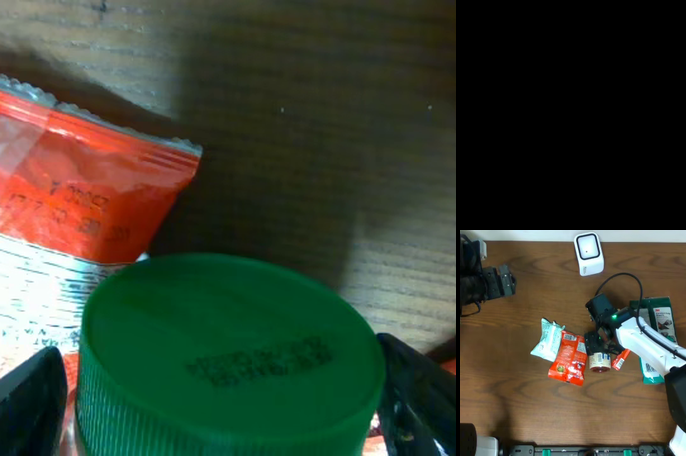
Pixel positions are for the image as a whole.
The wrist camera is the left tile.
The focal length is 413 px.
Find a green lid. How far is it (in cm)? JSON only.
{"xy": [231, 334], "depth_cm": 8.3}
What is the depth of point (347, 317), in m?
0.092
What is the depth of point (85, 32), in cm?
10.7
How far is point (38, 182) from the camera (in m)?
0.095
